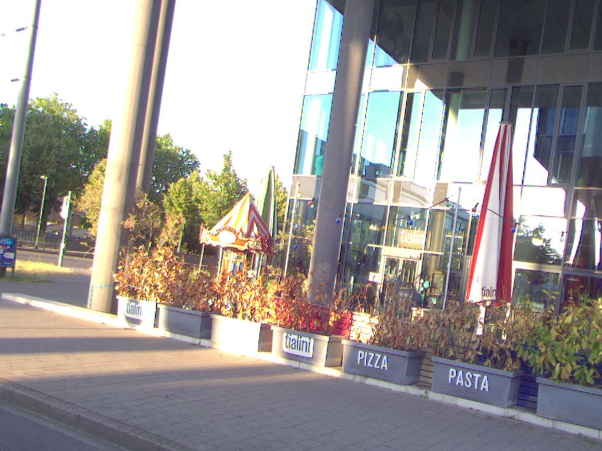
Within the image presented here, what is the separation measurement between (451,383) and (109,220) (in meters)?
8.15

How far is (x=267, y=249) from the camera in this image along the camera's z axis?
1182cm

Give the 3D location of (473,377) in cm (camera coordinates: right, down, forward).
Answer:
(201, 171, 632)

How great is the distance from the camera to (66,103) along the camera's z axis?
2949 inches

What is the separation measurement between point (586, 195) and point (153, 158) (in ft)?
35.7

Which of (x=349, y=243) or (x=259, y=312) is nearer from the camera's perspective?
(x=259, y=312)

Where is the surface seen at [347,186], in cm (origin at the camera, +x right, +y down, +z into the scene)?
(100, -78, 1208)

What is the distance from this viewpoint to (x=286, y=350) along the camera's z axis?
8046 mm

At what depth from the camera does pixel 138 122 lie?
12349 mm

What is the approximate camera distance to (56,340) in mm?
8362

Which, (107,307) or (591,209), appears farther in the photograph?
(591,209)

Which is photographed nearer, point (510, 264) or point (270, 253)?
point (510, 264)

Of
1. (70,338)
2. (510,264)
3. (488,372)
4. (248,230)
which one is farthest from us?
(248,230)

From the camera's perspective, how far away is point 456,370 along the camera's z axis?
6459 millimetres

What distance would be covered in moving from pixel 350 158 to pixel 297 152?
803cm

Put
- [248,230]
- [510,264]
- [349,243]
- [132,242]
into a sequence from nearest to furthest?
[510,264] < [248,230] < [132,242] < [349,243]

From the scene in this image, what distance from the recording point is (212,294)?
30.2 ft

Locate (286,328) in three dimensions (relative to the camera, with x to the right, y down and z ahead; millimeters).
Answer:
(-195, 1420, 8106)

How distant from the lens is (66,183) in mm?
70584

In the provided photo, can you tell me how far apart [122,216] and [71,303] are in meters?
3.15

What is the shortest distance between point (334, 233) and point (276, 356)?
4.27 m

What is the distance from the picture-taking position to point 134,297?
34.5 feet

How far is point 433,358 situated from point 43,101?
78601 mm
